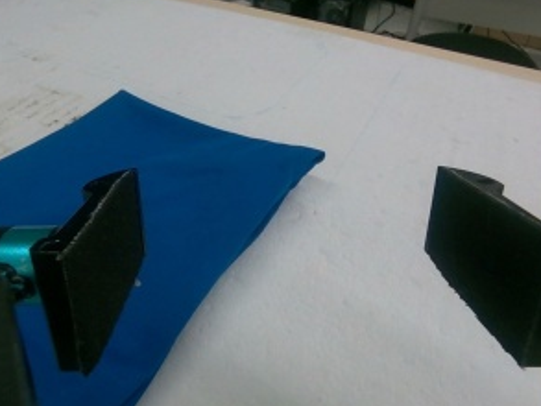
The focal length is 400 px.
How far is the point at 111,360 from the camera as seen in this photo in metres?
0.16

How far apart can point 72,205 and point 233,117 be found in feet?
0.44

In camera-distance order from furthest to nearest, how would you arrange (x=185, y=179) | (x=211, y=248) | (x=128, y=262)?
(x=185, y=179) → (x=211, y=248) → (x=128, y=262)

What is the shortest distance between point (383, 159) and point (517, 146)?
0.10m

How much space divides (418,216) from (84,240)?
7.87 inches

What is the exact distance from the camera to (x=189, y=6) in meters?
0.48

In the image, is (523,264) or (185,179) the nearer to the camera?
(523,264)

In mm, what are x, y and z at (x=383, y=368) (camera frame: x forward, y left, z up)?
(169, -46, -68)

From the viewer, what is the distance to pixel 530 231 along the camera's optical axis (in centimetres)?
7.6

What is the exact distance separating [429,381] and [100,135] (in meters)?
0.24

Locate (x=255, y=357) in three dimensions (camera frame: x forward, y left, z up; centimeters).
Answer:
(16.8, 0.6, -6.4)

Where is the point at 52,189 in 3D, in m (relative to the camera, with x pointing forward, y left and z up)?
(0.230, 0.130, 0.008)

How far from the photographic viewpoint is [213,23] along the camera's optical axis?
0.44 meters

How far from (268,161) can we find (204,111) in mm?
85

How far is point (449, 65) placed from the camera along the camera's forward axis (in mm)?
386

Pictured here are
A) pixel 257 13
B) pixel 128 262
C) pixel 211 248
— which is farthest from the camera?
pixel 257 13

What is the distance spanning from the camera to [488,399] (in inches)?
6.41

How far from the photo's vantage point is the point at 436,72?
14.73 inches

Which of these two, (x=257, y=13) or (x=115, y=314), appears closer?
(x=115, y=314)

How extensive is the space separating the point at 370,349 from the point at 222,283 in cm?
7.2

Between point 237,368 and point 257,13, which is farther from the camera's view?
point 257,13

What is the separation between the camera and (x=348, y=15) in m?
1.67

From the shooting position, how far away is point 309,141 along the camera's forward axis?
0.931ft
